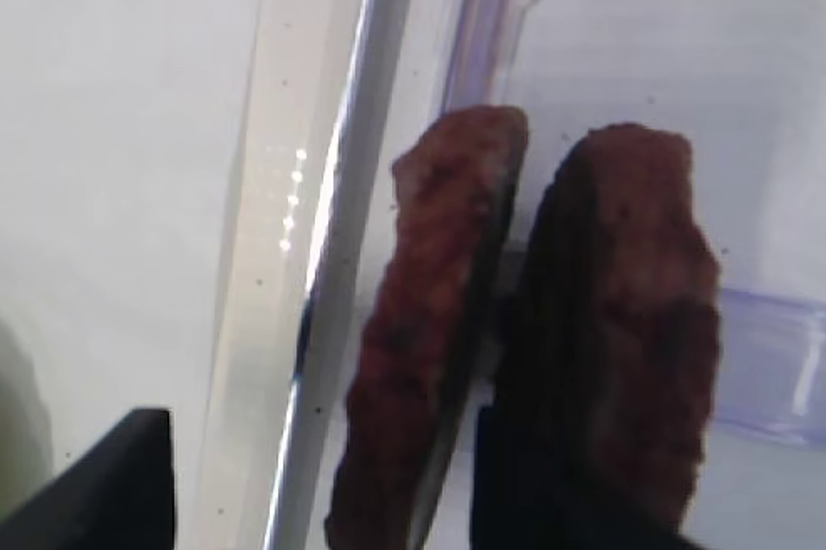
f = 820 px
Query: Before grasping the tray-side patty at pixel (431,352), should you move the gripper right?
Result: Yep
